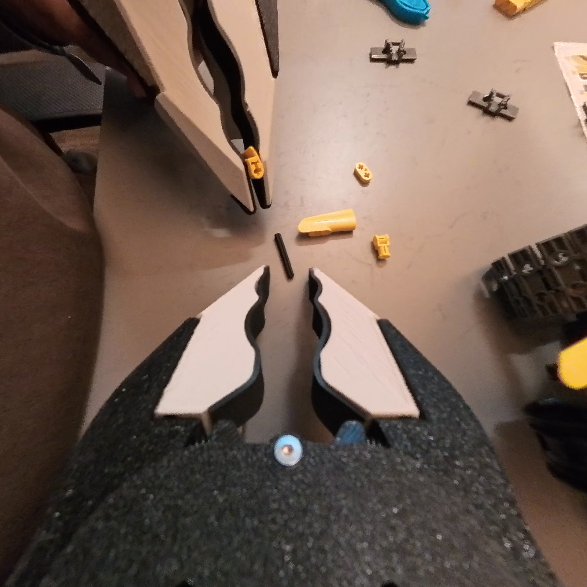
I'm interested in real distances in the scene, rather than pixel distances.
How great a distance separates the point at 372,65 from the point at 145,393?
28.0cm

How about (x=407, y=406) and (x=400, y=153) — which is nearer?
(x=407, y=406)

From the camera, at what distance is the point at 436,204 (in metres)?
0.175

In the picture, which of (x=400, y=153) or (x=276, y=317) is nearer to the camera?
(x=276, y=317)

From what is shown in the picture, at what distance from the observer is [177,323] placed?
0.150 metres

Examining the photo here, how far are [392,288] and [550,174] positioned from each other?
0.507 ft

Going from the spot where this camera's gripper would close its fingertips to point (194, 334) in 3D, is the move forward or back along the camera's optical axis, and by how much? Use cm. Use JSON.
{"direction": "back", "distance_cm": 6.6}

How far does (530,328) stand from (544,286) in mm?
43

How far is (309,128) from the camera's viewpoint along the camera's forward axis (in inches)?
7.45

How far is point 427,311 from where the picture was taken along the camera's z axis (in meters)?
0.156

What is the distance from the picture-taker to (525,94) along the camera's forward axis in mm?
202

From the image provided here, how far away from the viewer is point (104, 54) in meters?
0.135

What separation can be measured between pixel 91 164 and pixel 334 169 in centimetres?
25.6

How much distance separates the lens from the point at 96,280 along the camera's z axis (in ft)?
0.482

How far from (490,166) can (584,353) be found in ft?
0.535

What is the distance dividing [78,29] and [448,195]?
23.6 centimetres

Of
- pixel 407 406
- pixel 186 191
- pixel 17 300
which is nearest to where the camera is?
pixel 407 406

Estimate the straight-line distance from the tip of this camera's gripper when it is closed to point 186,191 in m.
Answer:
0.097

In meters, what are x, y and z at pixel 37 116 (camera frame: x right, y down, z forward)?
(-0.274, -0.190, 0.264)

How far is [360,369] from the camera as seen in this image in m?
0.075

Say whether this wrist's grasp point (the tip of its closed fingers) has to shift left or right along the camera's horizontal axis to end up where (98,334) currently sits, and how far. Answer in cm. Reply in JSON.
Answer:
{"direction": "left", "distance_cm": 11.6}

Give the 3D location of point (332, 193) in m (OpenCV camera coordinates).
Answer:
(0.028, -0.071, 0.176)

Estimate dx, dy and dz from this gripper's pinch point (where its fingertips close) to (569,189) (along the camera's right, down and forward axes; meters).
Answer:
(0.202, -0.062, 0.027)

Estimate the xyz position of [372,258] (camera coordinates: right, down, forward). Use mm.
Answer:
(52, -23, 164)

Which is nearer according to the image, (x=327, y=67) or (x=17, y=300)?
(x=17, y=300)

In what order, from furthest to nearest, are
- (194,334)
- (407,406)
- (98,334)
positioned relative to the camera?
(98,334) > (194,334) > (407,406)

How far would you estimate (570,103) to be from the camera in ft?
0.657
